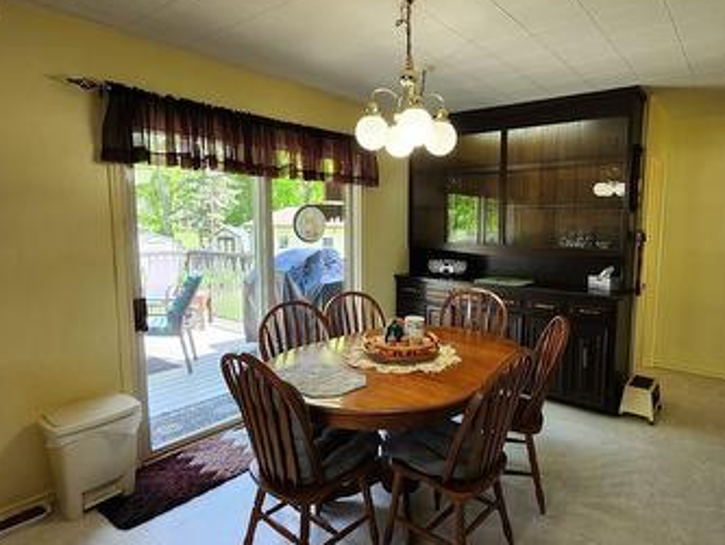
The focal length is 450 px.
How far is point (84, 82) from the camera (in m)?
2.298
